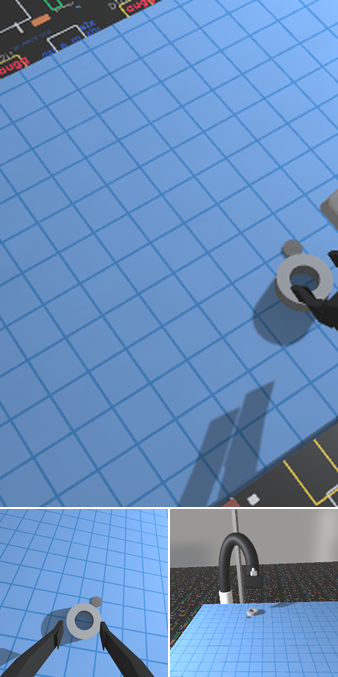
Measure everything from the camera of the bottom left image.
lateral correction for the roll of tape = Right.
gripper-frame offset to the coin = 2.8 centimeters right; 0.9 centimeters up; 7.4 centimeters forward.
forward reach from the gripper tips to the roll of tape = 4.0 centimeters.
